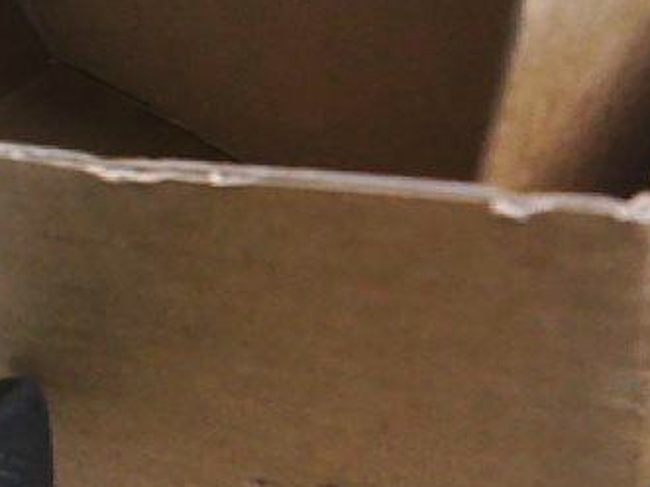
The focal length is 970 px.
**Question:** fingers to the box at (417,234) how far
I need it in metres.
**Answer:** ~0.050m

